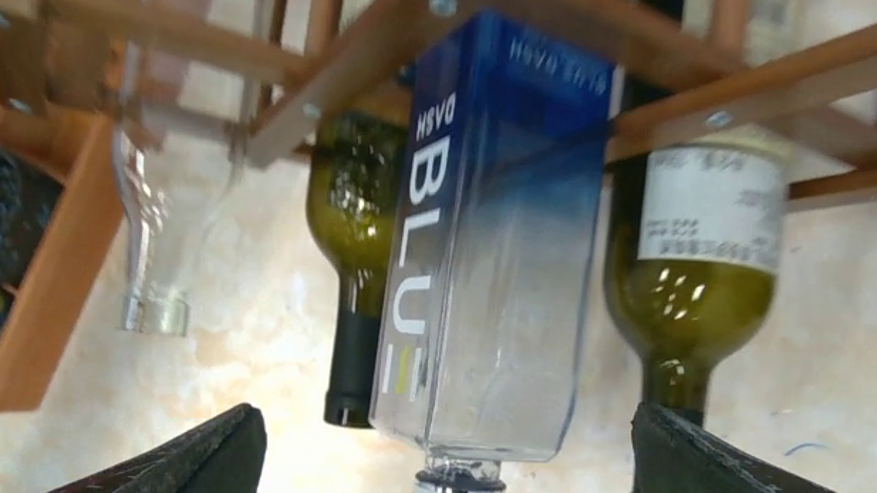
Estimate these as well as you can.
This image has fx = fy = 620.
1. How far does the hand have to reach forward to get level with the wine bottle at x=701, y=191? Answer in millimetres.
118
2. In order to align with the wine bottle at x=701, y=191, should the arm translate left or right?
right
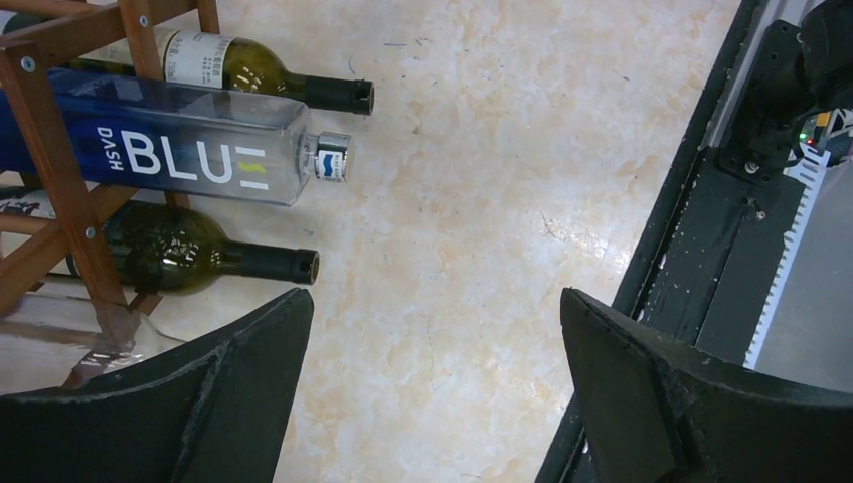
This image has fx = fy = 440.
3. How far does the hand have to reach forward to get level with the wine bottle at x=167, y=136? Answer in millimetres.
146
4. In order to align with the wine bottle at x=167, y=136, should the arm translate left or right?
left
